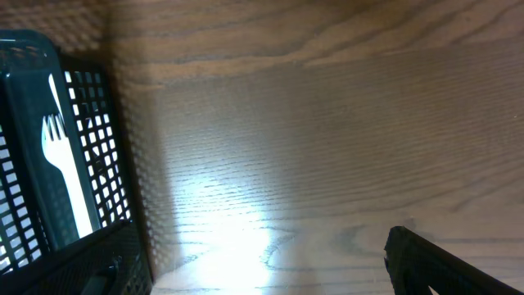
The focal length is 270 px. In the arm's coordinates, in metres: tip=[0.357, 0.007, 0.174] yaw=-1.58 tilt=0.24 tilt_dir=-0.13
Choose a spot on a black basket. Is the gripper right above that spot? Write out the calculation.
Black basket: at (38, 230)
Spot straight below the gripper: (255, 145)
Gap right in the image ≈ -0.228 m
Gap up in the image ≈ -0.090 m
Image right, in the arm's axes = (cos(yaw), sin(yaw)) = (cos(-1.58), sin(-1.58)) = (-0.009, -1.000)
Image up, in the arm's axes = (-sin(yaw), cos(yaw)) = (1.000, -0.009)
Move = gap right · image right + gap up · image up = -0.228 · (-0.009, -1.000) + (-0.090) · (1.000, -0.009) = (-0.088, 0.229) m
New position = tip + move = (0.357, 0.007) + (-0.088, 0.229) = (0.269, 0.236) m
Length of the move = √((-0.088)² + 0.229²) = 0.245 m
Lined up (within 0.02 m)? 0.245 ≥ 0.02, so no
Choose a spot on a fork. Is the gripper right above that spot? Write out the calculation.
Fork: at (55, 140)
Spot straight below the gripper: (255, 145)
Gap right in the image ≈ -0.198 m
Gap up in the image ≈ 0.007 m
Image right, in the arm's axes = (cos(yaw), sin(yaw)) = (cos(-1.58), sin(-1.58)) = (-0.009, -1.000)
Image up, in the arm's axes = (-sin(yaw), cos(yaw)) = (1.000, -0.009)
Move = gap right · image right + gap up · image up = -0.198 · (-0.009, -1.000) + 0.007 · (1.000, -0.009) = (0.009, 0.198) m
New position = tip + move = (0.357, 0.007) + (0.009, 0.198) = (0.366, 0.205) m
Length of the move = √(0.009² + 0.198²) = 0.198 m
Lined up (within 0.02 m)? 0.198 ≥ 0.02, so no
